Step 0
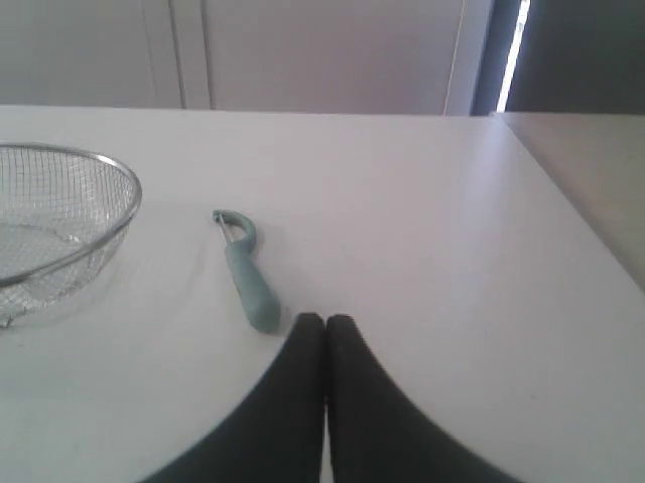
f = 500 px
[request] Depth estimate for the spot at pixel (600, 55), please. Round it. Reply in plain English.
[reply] It's about 80 centimetres away.
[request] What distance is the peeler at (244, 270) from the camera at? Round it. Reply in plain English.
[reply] Maybe 39 centimetres.
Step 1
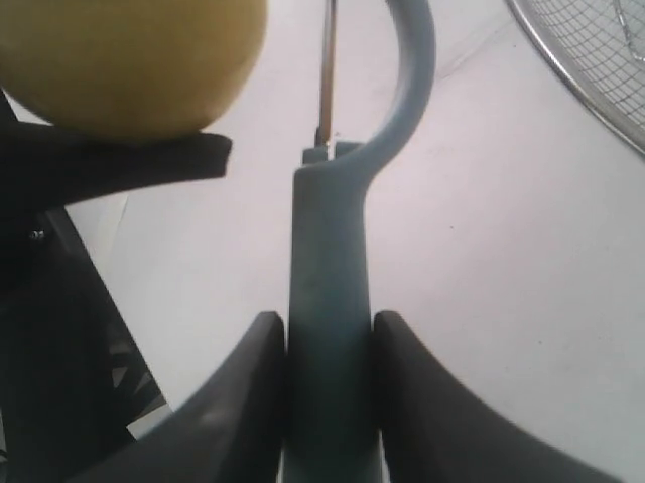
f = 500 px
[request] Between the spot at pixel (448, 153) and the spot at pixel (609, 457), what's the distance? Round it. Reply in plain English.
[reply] That's roughly 15 centimetres.
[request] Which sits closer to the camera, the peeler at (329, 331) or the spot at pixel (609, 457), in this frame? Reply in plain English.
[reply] The peeler at (329, 331) sits closer.
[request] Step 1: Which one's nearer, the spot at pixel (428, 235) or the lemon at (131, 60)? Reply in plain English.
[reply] The lemon at (131, 60) is nearer.
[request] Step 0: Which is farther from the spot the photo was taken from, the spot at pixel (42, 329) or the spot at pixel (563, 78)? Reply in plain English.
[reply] It would be the spot at pixel (563, 78).
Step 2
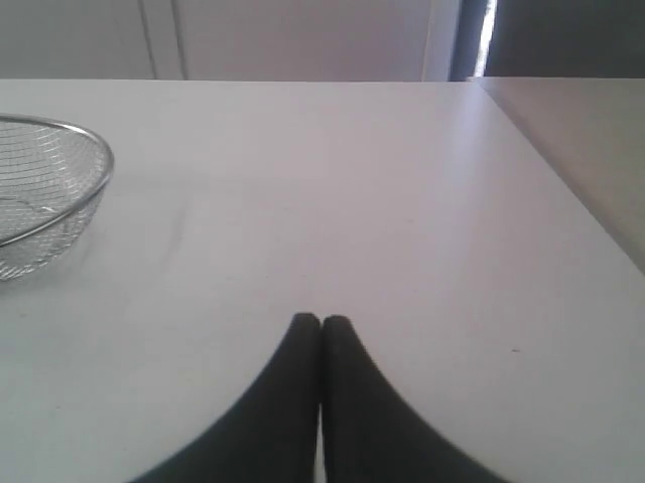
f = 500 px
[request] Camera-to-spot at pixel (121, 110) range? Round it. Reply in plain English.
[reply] That's 63 centimetres.
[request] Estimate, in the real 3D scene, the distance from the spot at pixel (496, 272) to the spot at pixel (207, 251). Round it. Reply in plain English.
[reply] Estimated: 22 centimetres.
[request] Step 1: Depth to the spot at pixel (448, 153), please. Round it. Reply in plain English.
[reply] It's 26 centimetres away.
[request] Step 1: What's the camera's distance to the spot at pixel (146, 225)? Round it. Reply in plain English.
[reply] Maybe 34 centimetres.
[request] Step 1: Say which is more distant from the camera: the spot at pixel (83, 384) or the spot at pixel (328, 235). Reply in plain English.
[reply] Looks like the spot at pixel (83, 384).
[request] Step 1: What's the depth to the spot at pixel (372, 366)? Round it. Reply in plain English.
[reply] That's 10 centimetres.
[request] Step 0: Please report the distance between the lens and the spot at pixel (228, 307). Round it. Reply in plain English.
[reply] 37 centimetres.
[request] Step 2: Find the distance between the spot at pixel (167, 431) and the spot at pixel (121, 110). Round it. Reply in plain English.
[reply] It's about 47 centimetres.
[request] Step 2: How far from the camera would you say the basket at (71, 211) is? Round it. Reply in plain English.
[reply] 32 centimetres, roughly.
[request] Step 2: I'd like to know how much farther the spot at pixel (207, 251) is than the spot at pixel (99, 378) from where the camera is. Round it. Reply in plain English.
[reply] Just about 10 centimetres.
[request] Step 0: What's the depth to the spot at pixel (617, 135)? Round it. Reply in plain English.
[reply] 70 centimetres.
